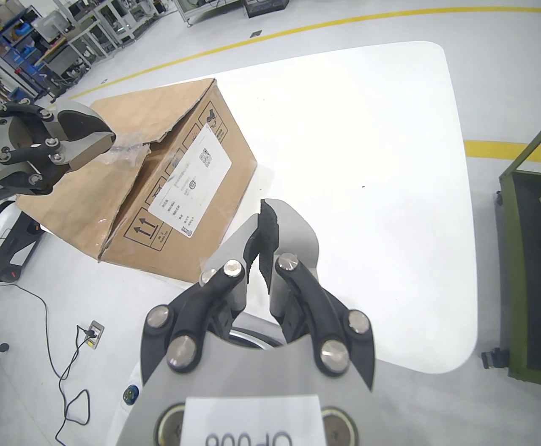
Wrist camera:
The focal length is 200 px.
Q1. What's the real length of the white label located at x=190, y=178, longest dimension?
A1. approximately 4.9 inches

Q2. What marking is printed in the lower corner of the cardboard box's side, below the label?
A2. It is a symbol of upward-pointing arrows inside a frame.

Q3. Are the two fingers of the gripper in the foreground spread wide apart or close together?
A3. Close together

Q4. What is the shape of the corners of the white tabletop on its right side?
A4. Rounded

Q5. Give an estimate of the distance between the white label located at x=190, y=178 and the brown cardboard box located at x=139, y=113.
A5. approximately 4.9 inches

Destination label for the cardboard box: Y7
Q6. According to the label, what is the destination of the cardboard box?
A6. The destination of the cardboard box is Y7.

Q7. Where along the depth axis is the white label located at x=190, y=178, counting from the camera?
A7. approximately 9.7 inches

